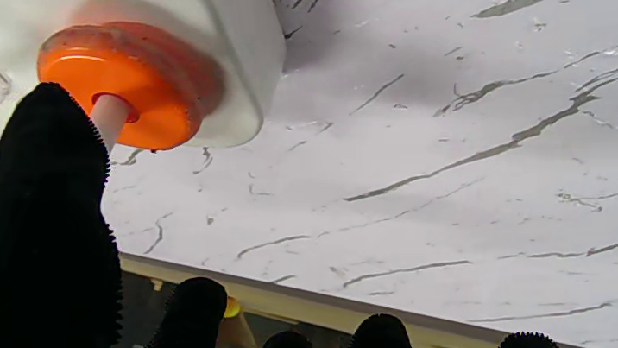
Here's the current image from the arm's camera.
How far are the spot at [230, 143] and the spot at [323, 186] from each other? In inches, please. Just about 3.7 in.
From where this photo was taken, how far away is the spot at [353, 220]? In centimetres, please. That's 27.2 cm.
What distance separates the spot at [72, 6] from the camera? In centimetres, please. I'd say 12.2 cm.
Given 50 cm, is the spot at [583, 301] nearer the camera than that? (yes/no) yes
